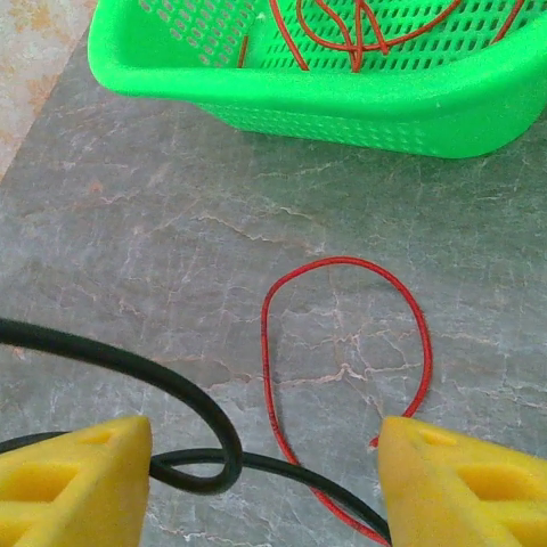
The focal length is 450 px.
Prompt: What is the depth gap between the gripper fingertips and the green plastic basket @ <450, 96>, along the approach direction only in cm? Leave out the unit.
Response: 6.9

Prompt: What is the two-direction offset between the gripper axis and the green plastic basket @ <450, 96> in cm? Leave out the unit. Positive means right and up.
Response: [+5.4, +6.2]

